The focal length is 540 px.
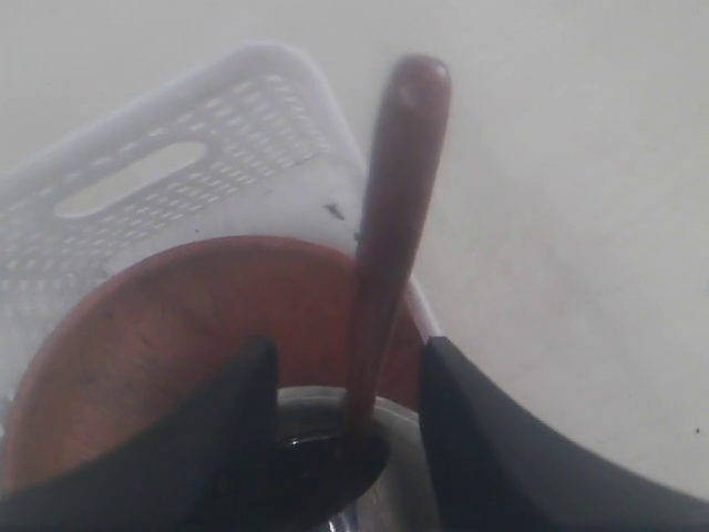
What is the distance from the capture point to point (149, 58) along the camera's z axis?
24.9 cm

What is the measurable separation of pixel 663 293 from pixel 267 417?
161mm

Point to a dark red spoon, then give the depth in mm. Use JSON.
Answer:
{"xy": [388, 245], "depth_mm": 217}

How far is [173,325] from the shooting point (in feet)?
0.608

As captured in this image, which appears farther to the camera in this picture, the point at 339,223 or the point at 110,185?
the point at 339,223

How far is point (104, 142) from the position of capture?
0.152m

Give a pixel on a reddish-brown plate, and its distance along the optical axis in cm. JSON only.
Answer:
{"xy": [167, 321], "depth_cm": 18.5}

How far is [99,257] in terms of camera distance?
0.753 ft

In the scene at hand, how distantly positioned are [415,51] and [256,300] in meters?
0.120

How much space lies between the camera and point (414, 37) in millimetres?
225

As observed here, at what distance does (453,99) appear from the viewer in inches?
8.68

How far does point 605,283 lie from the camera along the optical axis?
0.671 ft

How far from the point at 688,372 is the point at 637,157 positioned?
80 mm

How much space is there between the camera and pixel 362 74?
229 millimetres

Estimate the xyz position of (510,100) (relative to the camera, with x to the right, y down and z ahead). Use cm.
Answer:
(6.2, -5.6, 21.6)

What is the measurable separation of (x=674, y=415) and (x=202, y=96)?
19.2cm

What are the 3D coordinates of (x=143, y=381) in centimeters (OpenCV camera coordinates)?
(-7.2, 4.8, 18.7)

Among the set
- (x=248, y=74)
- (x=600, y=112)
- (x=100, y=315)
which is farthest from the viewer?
(x=600, y=112)

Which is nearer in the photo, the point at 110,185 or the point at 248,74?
the point at 248,74
